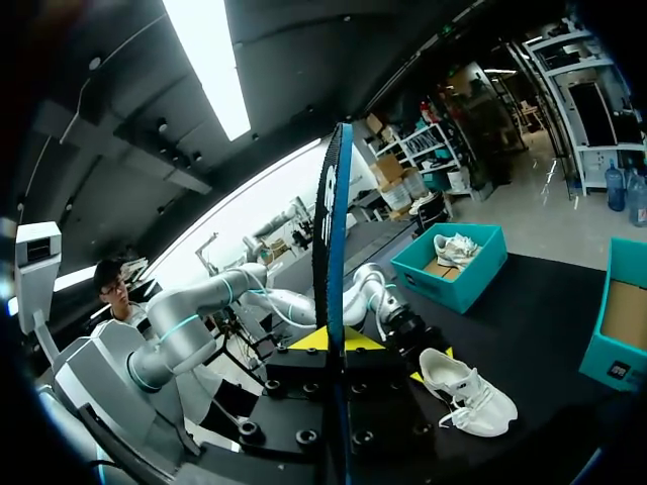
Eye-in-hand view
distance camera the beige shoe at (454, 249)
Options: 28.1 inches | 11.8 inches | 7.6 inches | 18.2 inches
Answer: 28.1 inches
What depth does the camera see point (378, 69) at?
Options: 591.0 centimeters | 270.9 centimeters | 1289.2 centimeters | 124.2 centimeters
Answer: 270.9 centimeters
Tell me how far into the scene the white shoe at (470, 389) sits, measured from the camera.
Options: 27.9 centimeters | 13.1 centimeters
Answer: 27.9 centimeters
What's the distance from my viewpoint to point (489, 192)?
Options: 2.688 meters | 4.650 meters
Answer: 2.688 meters
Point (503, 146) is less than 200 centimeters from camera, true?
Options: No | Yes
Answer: No
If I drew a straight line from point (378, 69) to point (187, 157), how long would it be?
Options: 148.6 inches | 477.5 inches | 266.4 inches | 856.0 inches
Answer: 148.6 inches
